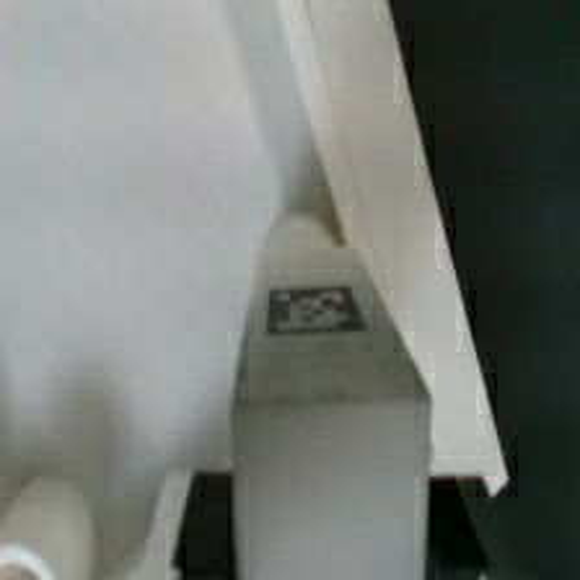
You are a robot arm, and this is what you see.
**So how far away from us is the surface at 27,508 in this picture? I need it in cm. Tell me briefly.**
Seen from the camera, the surface at 27,508 lies at a depth of 14.5 cm.

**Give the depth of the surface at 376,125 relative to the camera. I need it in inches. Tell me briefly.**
The camera is separated from the surface at 376,125 by 4.8 in.

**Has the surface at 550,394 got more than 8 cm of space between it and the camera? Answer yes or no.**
yes

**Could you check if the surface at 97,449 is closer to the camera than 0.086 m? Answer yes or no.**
no

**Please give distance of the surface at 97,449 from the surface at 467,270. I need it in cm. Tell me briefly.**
Measured point to point, the surface at 97,449 and the surface at 467,270 are 14.6 cm apart.

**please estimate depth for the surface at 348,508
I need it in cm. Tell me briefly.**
Looking through the camera, the surface at 348,508 is about 6.4 cm away.

